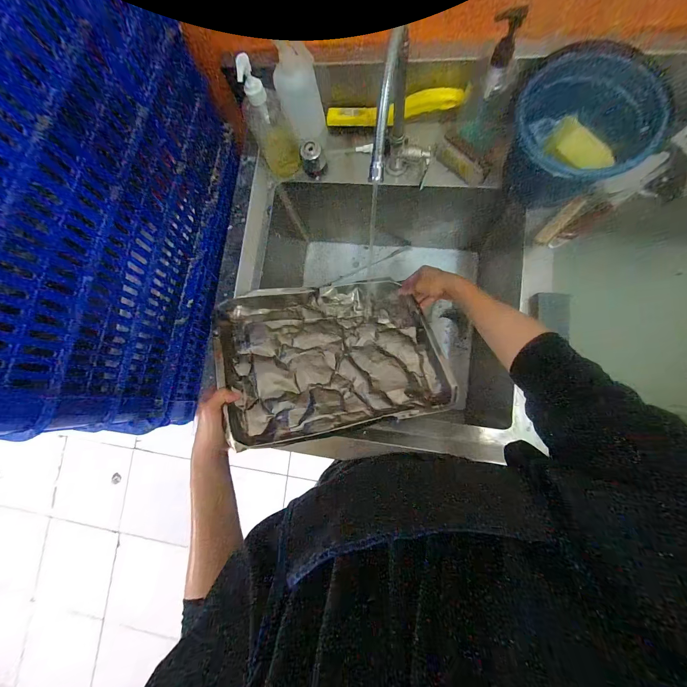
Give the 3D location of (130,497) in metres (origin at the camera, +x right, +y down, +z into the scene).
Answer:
(-1.145, 0.829, 1.557)

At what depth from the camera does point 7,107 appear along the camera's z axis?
9.27 inches

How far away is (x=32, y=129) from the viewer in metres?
0.255

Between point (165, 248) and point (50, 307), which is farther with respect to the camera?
point (165, 248)

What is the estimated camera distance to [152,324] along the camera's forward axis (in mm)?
433

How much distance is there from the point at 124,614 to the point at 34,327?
206.0 centimetres

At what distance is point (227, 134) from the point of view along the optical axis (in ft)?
1.818

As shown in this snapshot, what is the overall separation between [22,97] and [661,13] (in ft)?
2.600

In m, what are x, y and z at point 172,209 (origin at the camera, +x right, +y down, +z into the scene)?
(-0.266, -0.208, 0.449)

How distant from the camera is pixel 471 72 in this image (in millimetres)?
481

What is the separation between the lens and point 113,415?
386 mm

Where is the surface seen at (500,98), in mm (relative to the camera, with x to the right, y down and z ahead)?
(258, -402, 476)

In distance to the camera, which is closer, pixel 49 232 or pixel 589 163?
pixel 49 232

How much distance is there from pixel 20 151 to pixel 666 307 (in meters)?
1.149

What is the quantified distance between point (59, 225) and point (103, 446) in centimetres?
157.7

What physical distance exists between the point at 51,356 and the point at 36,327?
3.3 cm

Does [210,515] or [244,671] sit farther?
[210,515]

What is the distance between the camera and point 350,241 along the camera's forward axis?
84.6cm

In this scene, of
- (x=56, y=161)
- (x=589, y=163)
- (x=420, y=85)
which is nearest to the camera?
(x=56, y=161)

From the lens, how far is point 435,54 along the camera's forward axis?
1.616 feet

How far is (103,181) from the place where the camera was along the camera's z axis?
0.331 metres

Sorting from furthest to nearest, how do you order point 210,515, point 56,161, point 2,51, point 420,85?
point 420,85 > point 210,515 > point 56,161 > point 2,51

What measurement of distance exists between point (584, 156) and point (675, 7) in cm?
22.9
